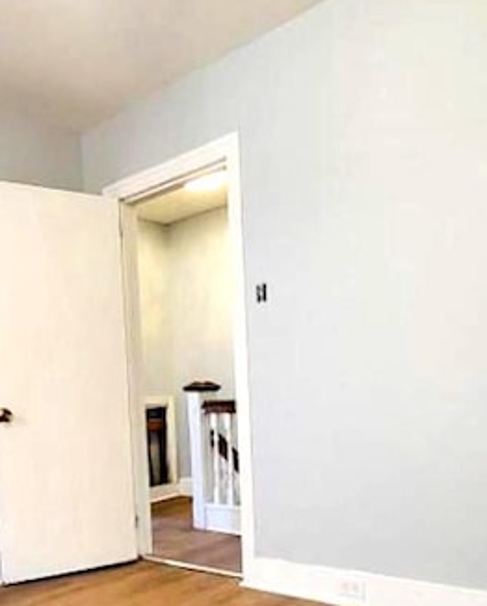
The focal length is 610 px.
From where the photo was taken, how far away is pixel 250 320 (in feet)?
9.92

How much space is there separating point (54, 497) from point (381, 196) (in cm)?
214

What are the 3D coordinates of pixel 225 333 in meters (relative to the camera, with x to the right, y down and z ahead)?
(-0.19, 0.34, 5.66)

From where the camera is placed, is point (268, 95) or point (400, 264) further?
point (268, 95)

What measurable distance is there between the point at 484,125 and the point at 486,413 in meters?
1.02

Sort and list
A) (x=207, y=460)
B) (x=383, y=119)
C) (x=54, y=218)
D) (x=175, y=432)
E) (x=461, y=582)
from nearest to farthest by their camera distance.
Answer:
1. (x=461, y=582)
2. (x=383, y=119)
3. (x=54, y=218)
4. (x=207, y=460)
5. (x=175, y=432)

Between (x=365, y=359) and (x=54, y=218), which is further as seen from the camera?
(x=54, y=218)

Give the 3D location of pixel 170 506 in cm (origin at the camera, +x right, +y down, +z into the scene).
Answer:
(-66, 185, 522)

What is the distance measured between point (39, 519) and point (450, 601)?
6.66ft

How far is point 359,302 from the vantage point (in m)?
2.72

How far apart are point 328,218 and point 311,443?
3.17 ft

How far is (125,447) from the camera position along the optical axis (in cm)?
346

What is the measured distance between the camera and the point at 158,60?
10.7 feet

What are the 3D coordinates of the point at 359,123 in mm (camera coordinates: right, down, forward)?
(438, -663, 2833)

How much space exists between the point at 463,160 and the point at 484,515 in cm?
130

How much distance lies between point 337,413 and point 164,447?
3.40 metres

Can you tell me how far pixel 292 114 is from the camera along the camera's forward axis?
9.92ft

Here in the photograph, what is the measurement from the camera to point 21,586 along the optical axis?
2.85m

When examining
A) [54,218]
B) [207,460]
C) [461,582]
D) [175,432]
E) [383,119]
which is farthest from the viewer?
[175,432]

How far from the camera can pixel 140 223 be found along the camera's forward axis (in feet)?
19.8

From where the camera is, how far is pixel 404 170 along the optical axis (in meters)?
2.69

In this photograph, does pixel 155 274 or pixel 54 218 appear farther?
pixel 155 274

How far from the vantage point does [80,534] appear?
10.3 ft
